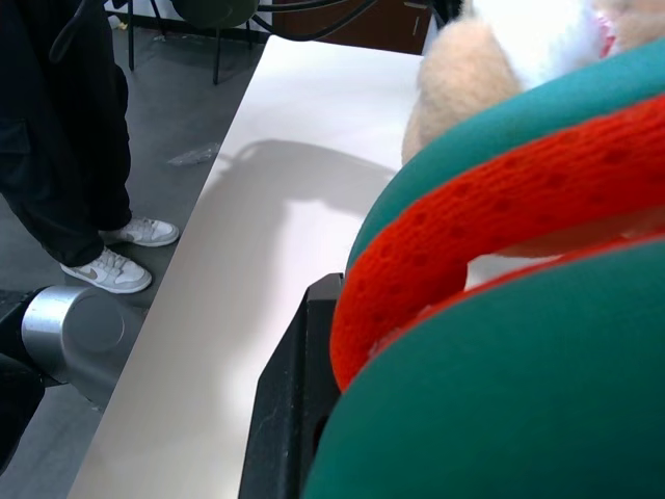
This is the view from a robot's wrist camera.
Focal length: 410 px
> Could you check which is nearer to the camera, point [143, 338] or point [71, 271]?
point [143, 338]
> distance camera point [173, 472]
203 millimetres
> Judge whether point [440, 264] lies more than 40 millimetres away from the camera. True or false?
true
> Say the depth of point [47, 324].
312 millimetres
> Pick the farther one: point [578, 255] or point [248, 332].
point [248, 332]
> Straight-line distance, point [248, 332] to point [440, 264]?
221 millimetres
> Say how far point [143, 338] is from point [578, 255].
257 millimetres
